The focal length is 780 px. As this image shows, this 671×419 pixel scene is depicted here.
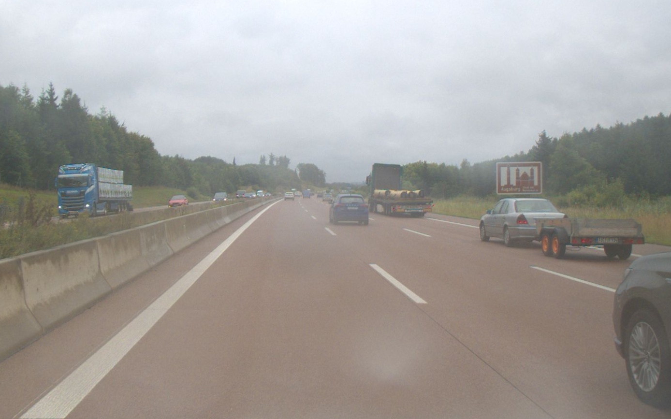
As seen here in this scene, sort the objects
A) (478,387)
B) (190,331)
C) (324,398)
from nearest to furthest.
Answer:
(324,398), (478,387), (190,331)

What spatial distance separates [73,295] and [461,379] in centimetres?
544

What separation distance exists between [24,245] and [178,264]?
644 cm

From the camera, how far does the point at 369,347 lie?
806 centimetres

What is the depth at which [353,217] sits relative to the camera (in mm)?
36360

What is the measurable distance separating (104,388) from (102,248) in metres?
6.01

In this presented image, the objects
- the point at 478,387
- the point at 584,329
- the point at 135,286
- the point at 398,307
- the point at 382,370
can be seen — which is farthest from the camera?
the point at 135,286

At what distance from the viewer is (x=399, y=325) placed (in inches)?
366

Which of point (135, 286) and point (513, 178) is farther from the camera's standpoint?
point (513, 178)

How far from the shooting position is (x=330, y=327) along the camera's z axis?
8994 millimetres

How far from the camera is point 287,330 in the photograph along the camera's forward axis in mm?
8815

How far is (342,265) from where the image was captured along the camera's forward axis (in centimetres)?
1682

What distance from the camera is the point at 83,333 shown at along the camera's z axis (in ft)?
27.7

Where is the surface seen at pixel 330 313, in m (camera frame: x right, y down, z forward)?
(-0.07, 1.27, 10.03)

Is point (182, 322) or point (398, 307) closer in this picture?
point (182, 322)

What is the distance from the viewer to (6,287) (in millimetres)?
7580

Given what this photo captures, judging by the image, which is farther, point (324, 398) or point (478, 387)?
point (478, 387)

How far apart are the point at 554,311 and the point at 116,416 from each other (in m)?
6.83

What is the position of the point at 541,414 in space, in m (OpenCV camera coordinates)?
(1.45, 1.37, 5.61)

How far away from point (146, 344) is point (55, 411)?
8.15 feet

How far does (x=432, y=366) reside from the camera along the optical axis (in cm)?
715

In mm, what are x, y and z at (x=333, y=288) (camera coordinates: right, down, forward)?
(-35, 1225, 12799)

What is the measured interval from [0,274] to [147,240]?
807 cm
